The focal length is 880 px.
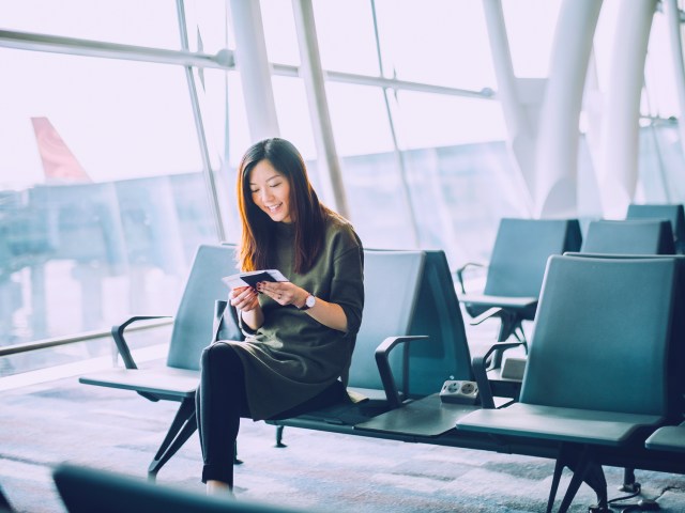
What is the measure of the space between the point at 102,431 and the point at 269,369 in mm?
1925

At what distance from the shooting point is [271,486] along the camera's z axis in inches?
138

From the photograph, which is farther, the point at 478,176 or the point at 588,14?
the point at 478,176

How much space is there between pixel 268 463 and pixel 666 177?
13160 mm

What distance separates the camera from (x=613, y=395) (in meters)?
2.82

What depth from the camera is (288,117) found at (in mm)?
7590

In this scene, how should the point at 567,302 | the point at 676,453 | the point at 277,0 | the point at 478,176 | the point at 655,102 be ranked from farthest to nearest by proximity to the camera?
the point at 655,102 → the point at 478,176 → the point at 277,0 → the point at 567,302 → the point at 676,453

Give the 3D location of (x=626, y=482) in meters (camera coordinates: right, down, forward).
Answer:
(1.03, 0.82, 3.20)

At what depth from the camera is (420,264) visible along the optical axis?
3291 millimetres

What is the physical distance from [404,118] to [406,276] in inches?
213

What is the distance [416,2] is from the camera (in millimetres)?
9156

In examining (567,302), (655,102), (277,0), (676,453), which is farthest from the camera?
(655,102)

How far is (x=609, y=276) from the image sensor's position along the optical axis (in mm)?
2947

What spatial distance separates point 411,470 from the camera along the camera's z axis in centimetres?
363

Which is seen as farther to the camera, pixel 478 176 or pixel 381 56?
pixel 478 176

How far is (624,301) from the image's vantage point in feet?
9.43

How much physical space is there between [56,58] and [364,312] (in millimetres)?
3463

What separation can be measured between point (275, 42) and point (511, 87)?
8.61ft

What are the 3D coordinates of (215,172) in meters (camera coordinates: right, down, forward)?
(-0.96, -0.63, 6.62)

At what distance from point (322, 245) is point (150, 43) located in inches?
139

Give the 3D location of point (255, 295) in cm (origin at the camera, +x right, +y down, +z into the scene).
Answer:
(-30, 13, 297)

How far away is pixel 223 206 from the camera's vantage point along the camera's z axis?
667cm

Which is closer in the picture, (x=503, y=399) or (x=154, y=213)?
(x=503, y=399)
